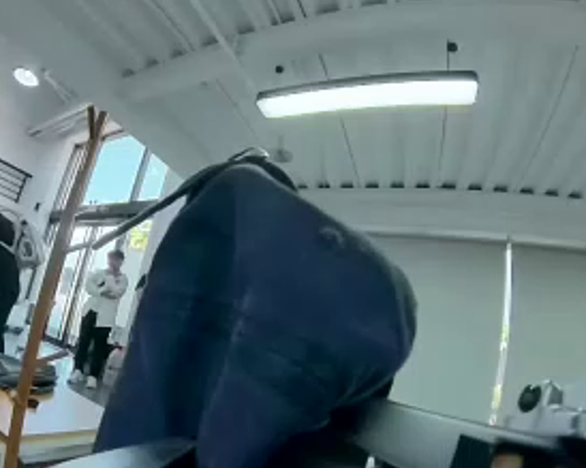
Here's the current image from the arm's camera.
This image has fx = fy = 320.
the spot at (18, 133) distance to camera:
522 centimetres
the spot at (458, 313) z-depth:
297 centimetres
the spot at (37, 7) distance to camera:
141 centimetres
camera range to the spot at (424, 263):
321 centimetres
